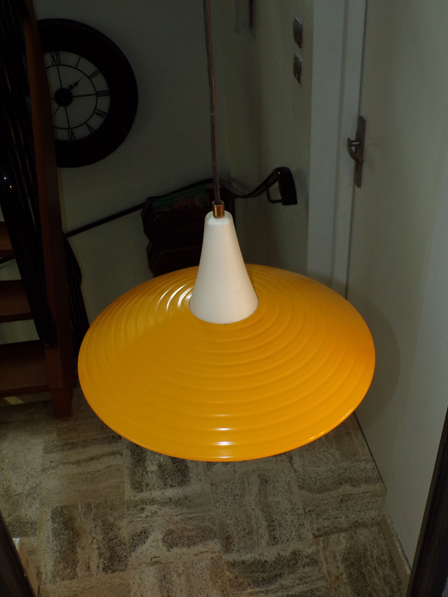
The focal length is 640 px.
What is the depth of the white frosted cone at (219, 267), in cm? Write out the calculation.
Edges: (229, 212), (208, 322)
Real size ≈ 13.1 cm
Apparent size = √((229 - 208)² + (322 - 212)²) = 112 px
Depth = focal length · real size / apparent size = 640 · 13.1 / 112 = 74.9 cm
